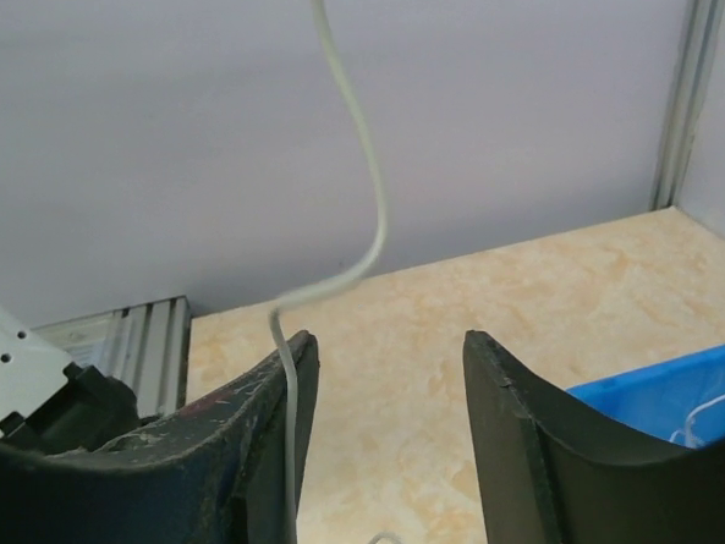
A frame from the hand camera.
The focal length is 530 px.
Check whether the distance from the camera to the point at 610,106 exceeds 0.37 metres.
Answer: Yes
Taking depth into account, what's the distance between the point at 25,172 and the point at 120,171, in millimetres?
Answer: Roughly 95 millimetres in a straight line.
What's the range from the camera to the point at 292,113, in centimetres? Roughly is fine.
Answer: The point at 292,113 sits about 62 centimetres away.
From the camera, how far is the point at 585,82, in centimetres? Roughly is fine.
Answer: Roughly 68 centimetres from the viewpoint.
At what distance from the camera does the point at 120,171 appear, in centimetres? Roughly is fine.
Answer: I'd estimate 62 centimetres.
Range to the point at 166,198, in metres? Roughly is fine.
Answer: Approximately 0.65 metres.
